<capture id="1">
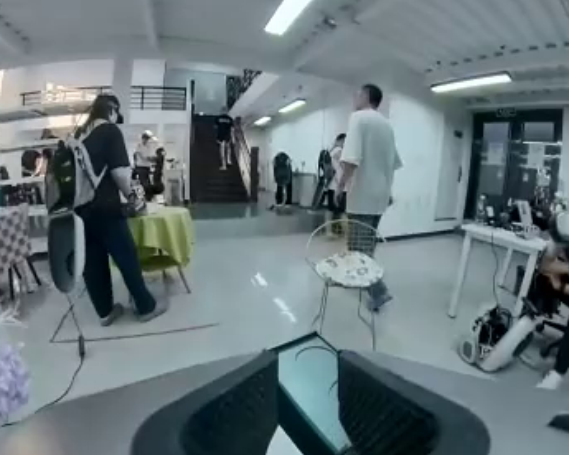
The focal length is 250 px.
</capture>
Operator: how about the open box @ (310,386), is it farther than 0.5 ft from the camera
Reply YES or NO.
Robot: YES
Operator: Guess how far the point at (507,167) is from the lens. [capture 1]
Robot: The estimated depth of the point at (507,167) from the camera is 12.0 ft.
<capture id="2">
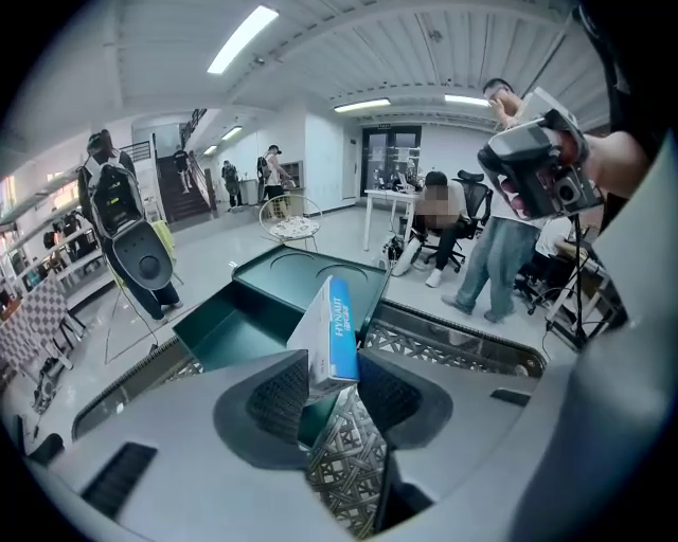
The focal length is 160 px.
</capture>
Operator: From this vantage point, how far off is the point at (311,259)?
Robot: Looking through the camera, the point at (311,259) is about 1.0 ft away.
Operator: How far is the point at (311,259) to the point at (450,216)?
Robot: Going straight from the point at (311,259) to the point at (450,216) covers 5.0 ft.
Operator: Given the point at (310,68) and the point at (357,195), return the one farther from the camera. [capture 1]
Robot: Depth comparison of the point at (310,68) and the point at (357,195): the farther is the point at (310,68).
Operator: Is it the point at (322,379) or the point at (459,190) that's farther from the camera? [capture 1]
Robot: Between the point at (322,379) and the point at (459,190), the greater distance from the camera belongs to the point at (459,190).
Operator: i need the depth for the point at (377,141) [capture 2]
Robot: Looking through the camera, the point at (377,141) is about 13.4 ft away.
